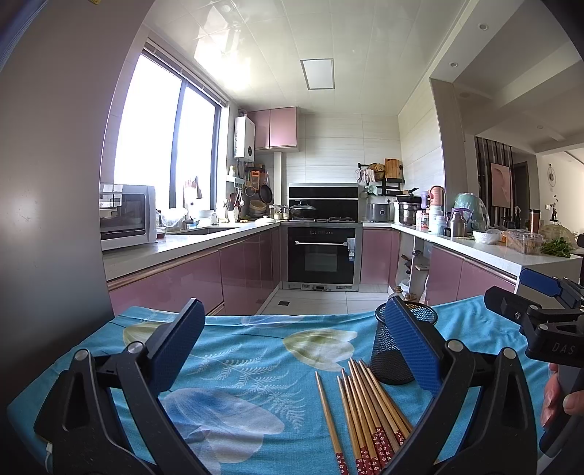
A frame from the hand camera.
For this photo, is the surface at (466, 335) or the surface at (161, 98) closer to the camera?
The surface at (466, 335)
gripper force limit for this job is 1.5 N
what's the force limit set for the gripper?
1.5 N
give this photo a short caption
chopsticks and a mesh holder on a blue tablecloth in a home kitchen.
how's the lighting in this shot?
bright, with the window blown out
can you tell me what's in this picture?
a kitchen with pinkish-purple cabinets seen from a table with a blue patterned cloth, some chopsticks and a black mesh holder, with black and blue gripper parts in the foreground.
